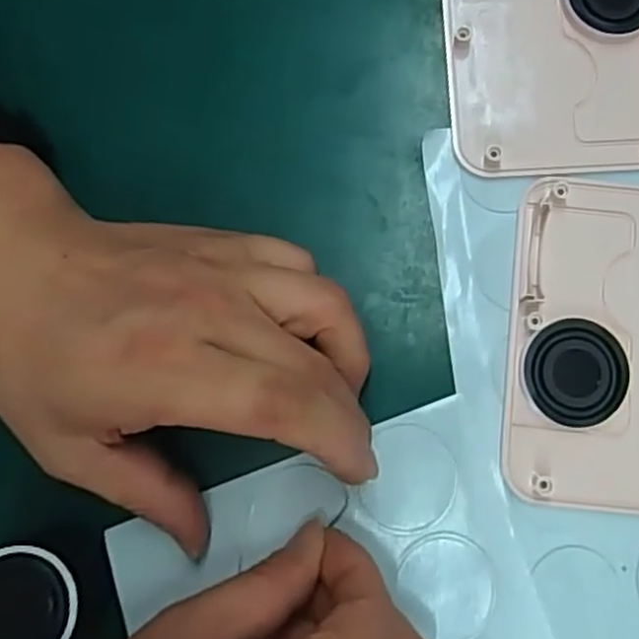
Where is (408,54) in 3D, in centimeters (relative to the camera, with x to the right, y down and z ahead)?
(3.8, -11.3, 28.8)

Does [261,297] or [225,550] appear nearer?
[261,297]

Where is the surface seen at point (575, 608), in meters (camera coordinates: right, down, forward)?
(0.095, 0.106, 0.263)

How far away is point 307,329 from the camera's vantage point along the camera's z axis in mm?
250

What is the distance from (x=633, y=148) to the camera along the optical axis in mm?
269

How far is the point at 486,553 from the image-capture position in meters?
0.268

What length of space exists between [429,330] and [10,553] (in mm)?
160

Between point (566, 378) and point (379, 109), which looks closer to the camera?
point (566, 378)

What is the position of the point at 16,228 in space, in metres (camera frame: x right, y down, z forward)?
(-0.097, -0.031, 0.242)

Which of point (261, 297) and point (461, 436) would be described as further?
point (461, 436)

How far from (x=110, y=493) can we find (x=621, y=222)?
0.700ft

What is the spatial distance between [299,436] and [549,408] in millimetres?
100

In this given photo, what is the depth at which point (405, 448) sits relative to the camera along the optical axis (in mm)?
275

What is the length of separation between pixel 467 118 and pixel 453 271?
65mm

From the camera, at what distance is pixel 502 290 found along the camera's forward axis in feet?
0.906

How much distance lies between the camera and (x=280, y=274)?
25.1 cm

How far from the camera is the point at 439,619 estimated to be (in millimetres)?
268

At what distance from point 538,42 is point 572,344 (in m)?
0.128

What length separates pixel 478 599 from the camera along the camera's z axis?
0.267 meters

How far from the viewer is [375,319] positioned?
281 mm

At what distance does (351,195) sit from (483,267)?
0.061 m
